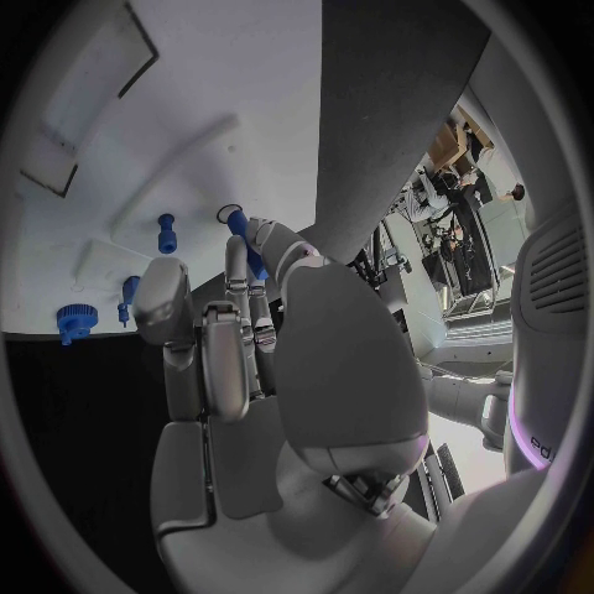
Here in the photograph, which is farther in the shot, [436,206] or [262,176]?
[436,206]

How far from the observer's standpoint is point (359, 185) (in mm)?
183

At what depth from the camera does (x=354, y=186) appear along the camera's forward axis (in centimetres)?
18.3

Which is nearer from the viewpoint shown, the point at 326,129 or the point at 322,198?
the point at 326,129

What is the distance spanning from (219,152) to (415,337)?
11.648 feet

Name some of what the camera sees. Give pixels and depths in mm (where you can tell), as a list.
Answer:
- white task board [210, 113]
- small blue pin [166, 232]: 88 mm
- blue peg [239, 229]: 120 mm

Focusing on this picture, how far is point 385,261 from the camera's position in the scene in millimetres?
1418

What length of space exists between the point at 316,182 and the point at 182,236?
130 millimetres

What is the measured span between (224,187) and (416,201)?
2636mm

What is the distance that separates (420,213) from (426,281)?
1.262 m

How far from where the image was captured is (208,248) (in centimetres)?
15.4

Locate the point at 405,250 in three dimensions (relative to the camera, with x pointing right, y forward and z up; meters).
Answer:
(2.074, 2.634, 0.695)

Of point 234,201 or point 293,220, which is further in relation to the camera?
point 293,220

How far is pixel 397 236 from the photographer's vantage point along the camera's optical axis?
266.5cm

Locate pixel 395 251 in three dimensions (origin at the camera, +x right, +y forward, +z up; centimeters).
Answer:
(91.7, 131.3, 32.8)

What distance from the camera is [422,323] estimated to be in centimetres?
256.9

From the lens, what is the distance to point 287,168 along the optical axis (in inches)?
4.63

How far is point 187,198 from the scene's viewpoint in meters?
0.090
